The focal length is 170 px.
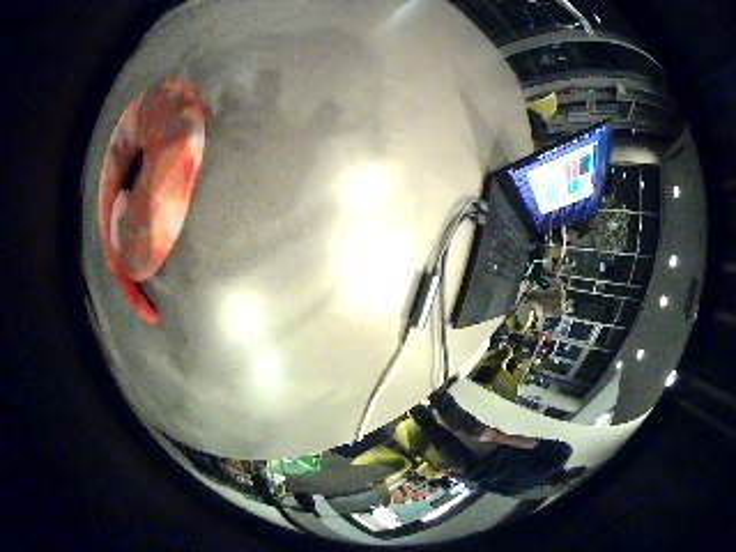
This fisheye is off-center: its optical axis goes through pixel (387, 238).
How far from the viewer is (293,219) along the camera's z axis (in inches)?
4.37

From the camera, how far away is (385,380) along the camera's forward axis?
16.4cm

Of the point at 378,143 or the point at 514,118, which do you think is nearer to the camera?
the point at 378,143

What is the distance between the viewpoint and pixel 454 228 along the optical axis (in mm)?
203

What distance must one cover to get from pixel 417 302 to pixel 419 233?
0.076 meters

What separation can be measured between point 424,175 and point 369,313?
0.497 ft

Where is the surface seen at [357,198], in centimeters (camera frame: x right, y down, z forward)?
(-2.6, -2.6, 13.9)

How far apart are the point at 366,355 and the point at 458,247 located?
0.176 meters

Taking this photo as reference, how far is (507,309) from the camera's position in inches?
14.82

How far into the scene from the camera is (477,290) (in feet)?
0.802

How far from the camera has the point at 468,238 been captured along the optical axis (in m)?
0.241

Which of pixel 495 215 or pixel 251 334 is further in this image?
pixel 495 215

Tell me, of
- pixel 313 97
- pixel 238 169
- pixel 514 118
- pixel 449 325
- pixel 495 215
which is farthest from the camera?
pixel 514 118

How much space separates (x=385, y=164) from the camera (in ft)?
0.496

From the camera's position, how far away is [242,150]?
0.280ft

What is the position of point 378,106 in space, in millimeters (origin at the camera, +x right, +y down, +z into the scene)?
(-11, -117, 141)

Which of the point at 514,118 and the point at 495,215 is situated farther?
the point at 514,118

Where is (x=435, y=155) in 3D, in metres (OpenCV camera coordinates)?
(0.054, -0.089, 0.189)

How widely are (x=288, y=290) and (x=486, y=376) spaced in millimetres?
2852

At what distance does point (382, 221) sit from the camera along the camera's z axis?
0.155 meters

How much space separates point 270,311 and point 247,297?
0.020 metres

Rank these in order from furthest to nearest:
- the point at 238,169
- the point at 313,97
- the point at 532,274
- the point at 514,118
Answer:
the point at 532,274, the point at 514,118, the point at 313,97, the point at 238,169

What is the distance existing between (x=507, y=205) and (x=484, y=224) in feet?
0.358
